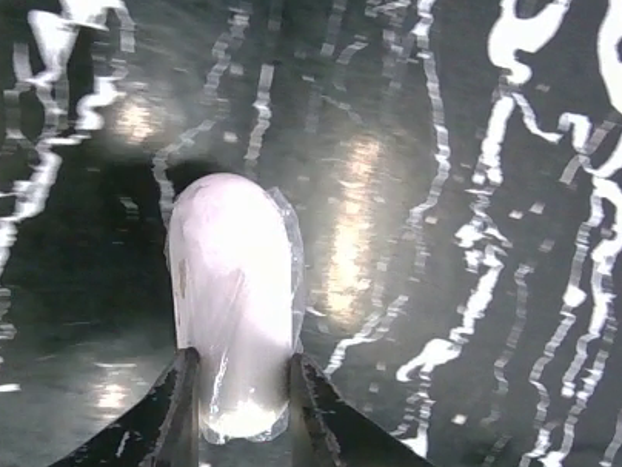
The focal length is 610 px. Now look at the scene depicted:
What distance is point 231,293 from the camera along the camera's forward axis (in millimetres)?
133

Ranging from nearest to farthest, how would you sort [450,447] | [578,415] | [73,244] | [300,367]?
[300,367] < [73,244] < [450,447] < [578,415]

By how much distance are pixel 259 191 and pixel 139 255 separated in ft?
0.137

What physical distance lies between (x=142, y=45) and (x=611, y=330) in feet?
0.638

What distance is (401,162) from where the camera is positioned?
0.184 meters

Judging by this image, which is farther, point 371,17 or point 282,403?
point 371,17

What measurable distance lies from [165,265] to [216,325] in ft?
0.118

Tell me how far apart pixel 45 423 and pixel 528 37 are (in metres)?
0.181

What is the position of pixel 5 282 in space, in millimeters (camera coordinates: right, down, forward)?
(-79, 12, 148)

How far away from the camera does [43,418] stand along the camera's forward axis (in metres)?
0.159

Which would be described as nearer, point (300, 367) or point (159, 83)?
point (300, 367)

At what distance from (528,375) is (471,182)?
79 millimetres

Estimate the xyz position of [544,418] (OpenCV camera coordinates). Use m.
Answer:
(0.088, 0.071, 0.232)

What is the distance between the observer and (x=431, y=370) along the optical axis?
8.13 inches

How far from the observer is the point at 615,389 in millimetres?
243

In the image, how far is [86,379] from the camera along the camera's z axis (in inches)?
6.36

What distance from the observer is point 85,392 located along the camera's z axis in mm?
162

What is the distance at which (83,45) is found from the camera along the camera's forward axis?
14.5 cm

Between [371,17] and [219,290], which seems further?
[371,17]

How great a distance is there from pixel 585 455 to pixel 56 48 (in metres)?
0.241

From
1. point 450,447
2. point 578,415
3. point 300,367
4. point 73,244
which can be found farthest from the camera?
point 578,415

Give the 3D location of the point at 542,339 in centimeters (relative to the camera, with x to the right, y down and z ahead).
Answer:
(8.3, 3.9, 22.2)

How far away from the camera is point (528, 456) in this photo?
9.21 inches
